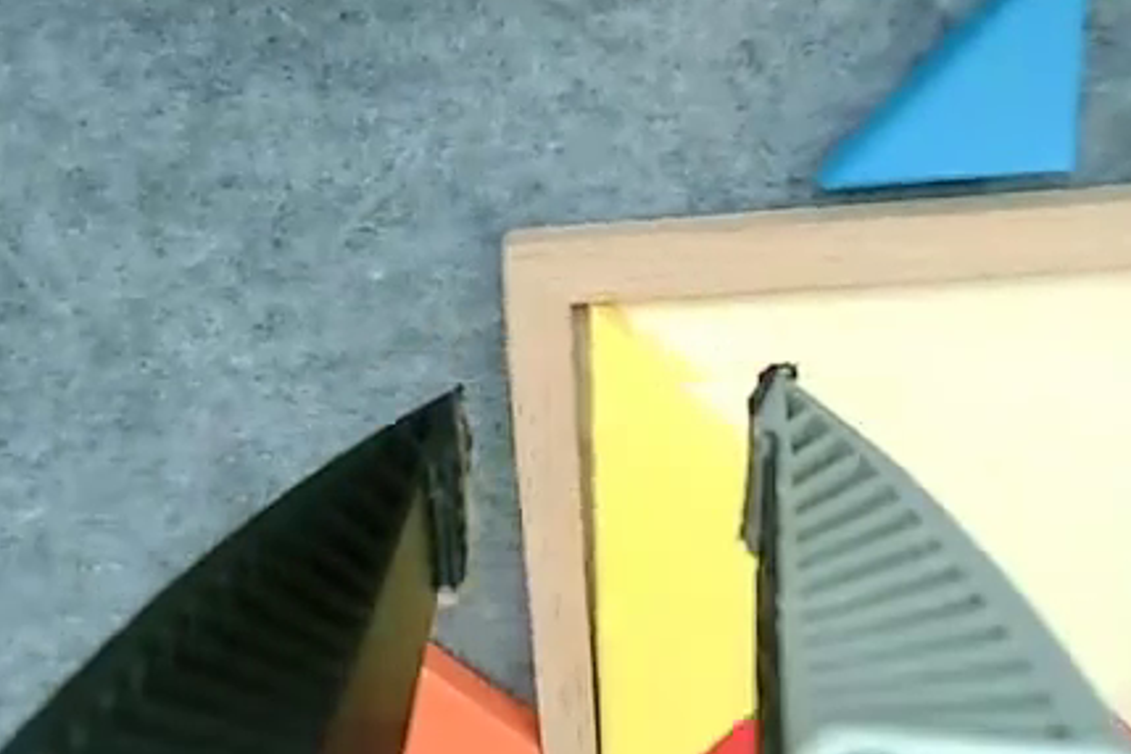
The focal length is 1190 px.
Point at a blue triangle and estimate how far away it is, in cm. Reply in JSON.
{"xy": [987, 109], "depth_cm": 16.3}
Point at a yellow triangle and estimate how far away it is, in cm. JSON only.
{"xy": [670, 565], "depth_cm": 18.8}
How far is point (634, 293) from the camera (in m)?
0.173
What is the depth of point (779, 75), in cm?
17.2
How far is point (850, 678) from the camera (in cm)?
8.3
